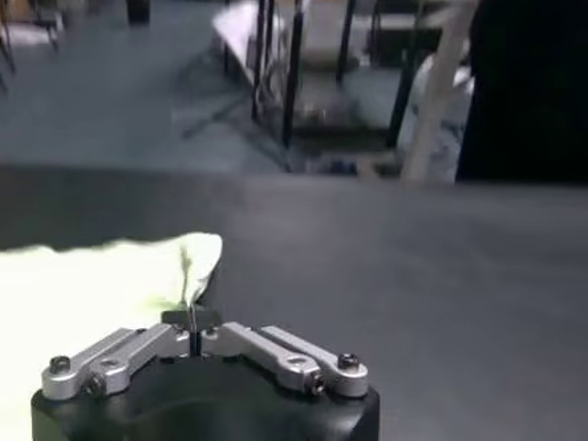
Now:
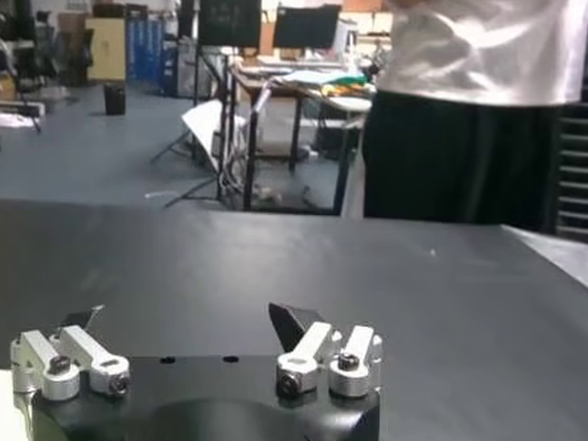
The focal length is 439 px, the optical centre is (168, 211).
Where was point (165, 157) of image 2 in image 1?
[194, 71]
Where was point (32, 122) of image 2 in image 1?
[48, 38]
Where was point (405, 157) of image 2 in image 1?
[557, 66]
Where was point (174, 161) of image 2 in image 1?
[204, 75]
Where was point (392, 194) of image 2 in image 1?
[520, 125]
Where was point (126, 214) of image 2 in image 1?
[100, 190]
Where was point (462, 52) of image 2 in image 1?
out of view
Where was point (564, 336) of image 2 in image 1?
out of view
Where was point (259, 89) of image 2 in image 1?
out of view
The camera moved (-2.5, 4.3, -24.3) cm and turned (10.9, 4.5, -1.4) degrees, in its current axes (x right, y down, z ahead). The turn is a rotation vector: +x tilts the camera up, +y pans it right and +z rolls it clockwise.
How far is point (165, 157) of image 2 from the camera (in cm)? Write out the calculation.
In image 1: (194, 71)
Lens distortion: small
Without the rotation = (194, 71) rotated by (-10.9, -4.5, 1.4) degrees = (161, 159)
Parallax in x = 161 - 165 = -4 px, too small to triangulate
Depth by eye ≈ 369.4 cm
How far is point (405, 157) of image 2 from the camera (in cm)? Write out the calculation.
In image 1: (557, 66)
Lens distortion: small
Without the rotation = (557, 66) rotated by (-10.9, -4.5, 1.4) degrees = (488, 168)
Parallax in x = 488 - 405 = 83 px
Pixels from centre = 488 - 168 = 320 px
Depth = (focal length · move right - pixels from centre · move ahead) / parallax = (439 · (-2.5) - 320 · (-24.3)) / 83 = (-1097.5 - (-7776)) / 83 = 6678.5 / 83 = 80.5 cm
